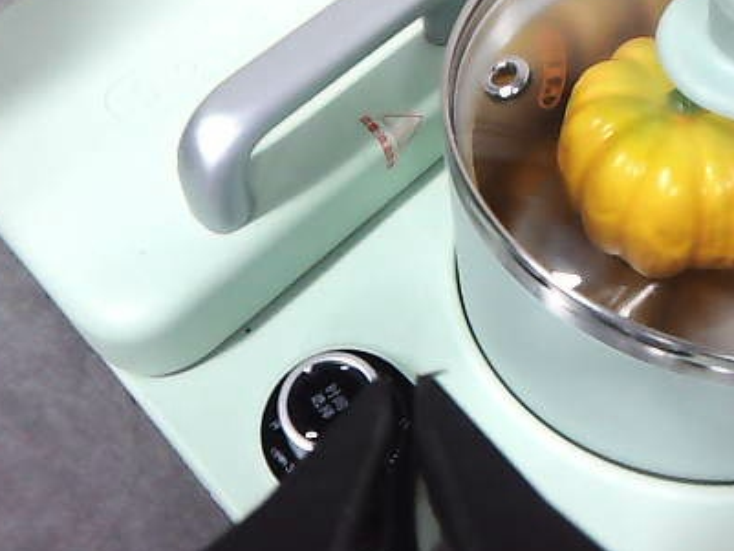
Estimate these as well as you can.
Find the distance between the pumpkin seen at (676, 182) and the small steamer seen at (676, 394).
=> 78 mm
Find the distance between the point at (334, 172) and the lid seen at (714, 136).
=> 123 mm
Find the distance between the point at (81, 275) and the point at (687, 297).
=> 203 mm
Find the distance between the point at (77, 363) and the point at (107, 17).
=> 145 mm
Find the distance between the point at (593, 127) and the point at (204, 319).
=> 141 mm
In this picture, how far from the camera is the small steamer seen at (676, 394)?
=> 196 mm
Can you tell how far the pumpkin seen at (676, 182) is from the camera?
=> 246 mm
For this image, determine the depth of the lid seen at (714, 136).
=> 247 mm
